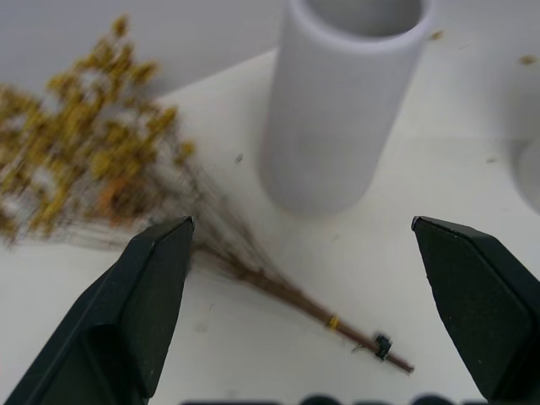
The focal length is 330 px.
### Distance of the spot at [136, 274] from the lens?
It's roughly 2.6in from the lens.

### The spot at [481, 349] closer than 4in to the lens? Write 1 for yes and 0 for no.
1

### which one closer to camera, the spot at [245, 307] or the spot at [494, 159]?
That's the spot at [245, 307].

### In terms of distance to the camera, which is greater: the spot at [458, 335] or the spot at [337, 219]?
The more distant is the spot at [337, 219].

